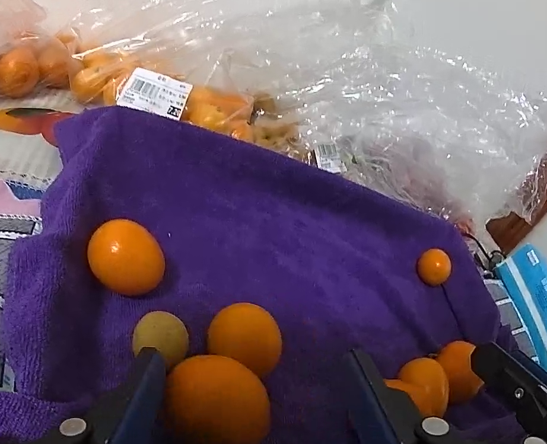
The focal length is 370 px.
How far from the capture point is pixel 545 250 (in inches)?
21.25

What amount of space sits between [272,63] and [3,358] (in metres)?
0.292

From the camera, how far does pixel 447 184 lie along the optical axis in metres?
0.336

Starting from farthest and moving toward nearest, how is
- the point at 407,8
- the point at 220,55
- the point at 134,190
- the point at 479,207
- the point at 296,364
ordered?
the point at 479,207 → the point at 407,8 → the point at 220,55 → the point at 134,190 → the point at 296,364

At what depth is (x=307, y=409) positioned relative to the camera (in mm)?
157

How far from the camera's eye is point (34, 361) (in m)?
0.085

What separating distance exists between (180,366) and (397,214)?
249 millimetres

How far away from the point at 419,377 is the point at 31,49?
366mm

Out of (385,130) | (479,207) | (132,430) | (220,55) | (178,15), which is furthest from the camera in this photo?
(479,207)

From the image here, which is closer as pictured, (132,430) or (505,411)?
(132,430)

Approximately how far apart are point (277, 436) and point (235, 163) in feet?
0.566

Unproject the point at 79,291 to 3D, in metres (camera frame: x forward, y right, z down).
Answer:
(0.128, -0.076, 0.026)

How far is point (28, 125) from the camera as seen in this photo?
208mm

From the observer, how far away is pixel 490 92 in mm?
246

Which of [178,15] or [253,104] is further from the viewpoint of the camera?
[253,104]

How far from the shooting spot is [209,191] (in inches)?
9.33

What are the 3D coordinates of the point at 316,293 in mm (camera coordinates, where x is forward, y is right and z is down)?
(220, 27, 43)

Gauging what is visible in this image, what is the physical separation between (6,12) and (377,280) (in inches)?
12.88

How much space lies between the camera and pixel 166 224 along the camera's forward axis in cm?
20.0

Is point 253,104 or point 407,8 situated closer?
point 253,104

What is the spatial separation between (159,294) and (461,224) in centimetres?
36.6

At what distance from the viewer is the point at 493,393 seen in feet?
0.735

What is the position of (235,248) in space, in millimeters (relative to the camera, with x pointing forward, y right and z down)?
(215, -23, 16)
